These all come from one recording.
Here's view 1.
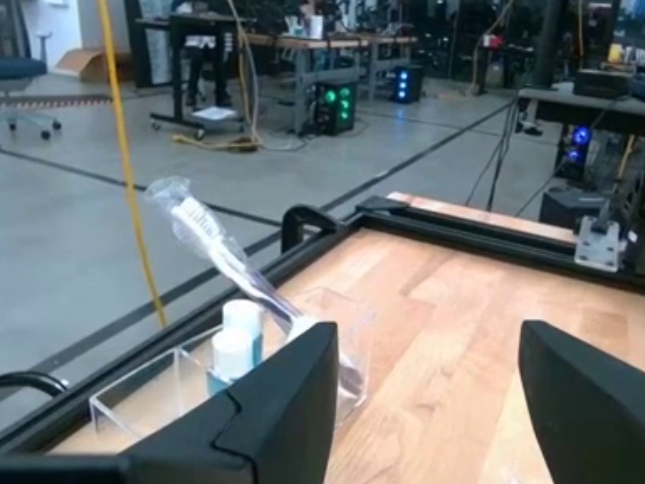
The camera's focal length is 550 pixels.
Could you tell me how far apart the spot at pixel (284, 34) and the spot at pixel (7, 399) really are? In the real scene, the spot at pixel (284, 34) and the spot at pixel (7, 399) are separated by 3.63 metres, point to point.
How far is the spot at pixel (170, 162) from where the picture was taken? The scene depth at the spot at pixel (170, 162) is 3.93 metres.
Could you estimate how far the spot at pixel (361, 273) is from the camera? From the viewpoint of this photo, the spot at pixel (361, 273) is 0.62 metres away.
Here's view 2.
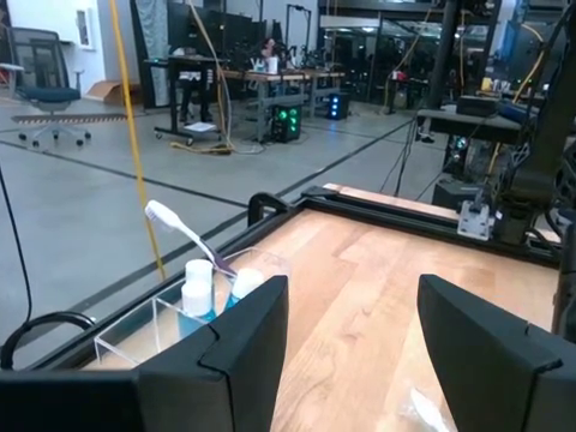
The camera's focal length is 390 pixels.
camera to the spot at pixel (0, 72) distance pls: In camera coordinates, the spot at pixel (0, 72) has a depth of 4.82 metres.
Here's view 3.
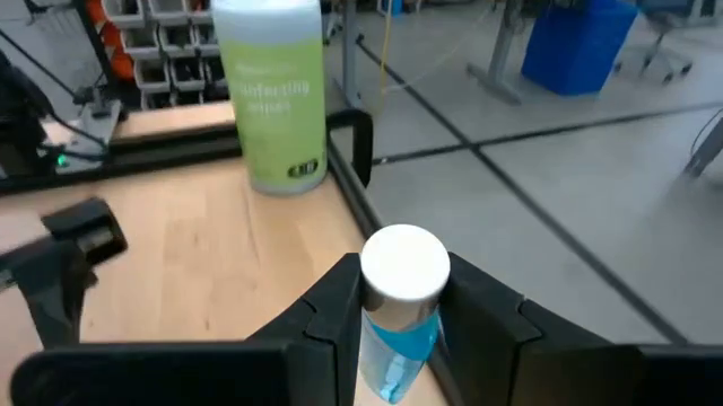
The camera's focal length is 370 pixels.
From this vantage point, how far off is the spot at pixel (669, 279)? The camera is separated from the spot at pixel (669, 279) by 1.45 metres.
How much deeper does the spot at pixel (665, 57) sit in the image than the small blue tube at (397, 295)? Taking the small blue tube at (397, 295) as the reference, the spot at pixel (665, 57) is farther away by 3.02 metres.
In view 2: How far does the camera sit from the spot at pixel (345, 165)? The camera is separated from the spot at pixel (345, 165) by 4.22 metres.
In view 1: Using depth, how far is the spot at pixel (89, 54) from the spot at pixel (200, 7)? Taking depth into account, the spot at pixel (89, 54) and the spot at pixel (200, 7) are 1.87 metres apart.
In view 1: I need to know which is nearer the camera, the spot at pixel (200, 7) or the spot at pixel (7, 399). The nearer to the camera, of the spot at pixel (200, 7) and the spot at pixel (7, 399), is the spot at pixel (7, 399).
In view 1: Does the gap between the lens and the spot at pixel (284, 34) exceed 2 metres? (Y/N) Y
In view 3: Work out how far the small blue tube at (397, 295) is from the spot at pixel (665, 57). Straight-line distance, the small blue tube at (397, 295) to the spot at pixel (665, 57): 4.19 metres.
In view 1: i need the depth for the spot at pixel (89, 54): The camera sees the spot at pixel (89, 54) at a depth of 5.62 metres.
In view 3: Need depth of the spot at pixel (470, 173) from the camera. From the lens, the spot at pixel (470, 173) is about 1.96 metres away.
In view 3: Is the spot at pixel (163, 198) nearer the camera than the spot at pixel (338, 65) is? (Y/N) Y
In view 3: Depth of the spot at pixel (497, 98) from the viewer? The image puts the spot at pixel (497, 98) at a depth of 2.66 metres.
